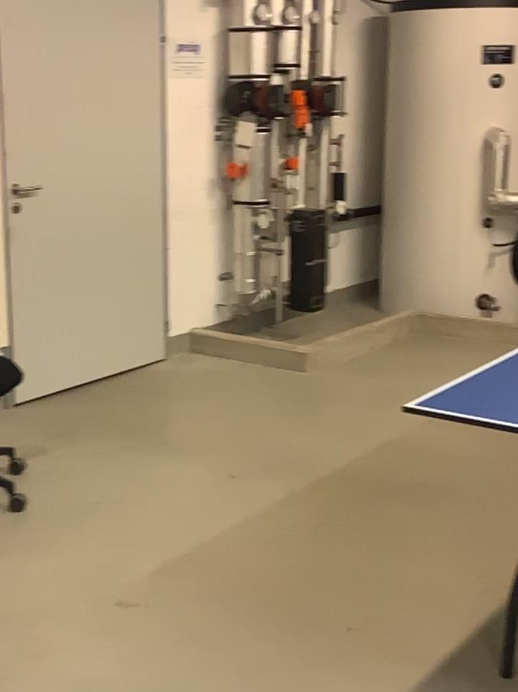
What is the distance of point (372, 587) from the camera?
11.6ft

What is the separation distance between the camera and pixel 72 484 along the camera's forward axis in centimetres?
438

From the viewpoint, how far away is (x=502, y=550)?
12.7 feet

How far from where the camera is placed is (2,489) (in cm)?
411

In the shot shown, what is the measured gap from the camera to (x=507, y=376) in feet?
10.1

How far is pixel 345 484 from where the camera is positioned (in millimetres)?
4411

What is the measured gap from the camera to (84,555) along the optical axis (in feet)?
12.3

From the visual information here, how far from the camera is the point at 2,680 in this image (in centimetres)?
296

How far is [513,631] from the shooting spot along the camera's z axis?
10.3 feet
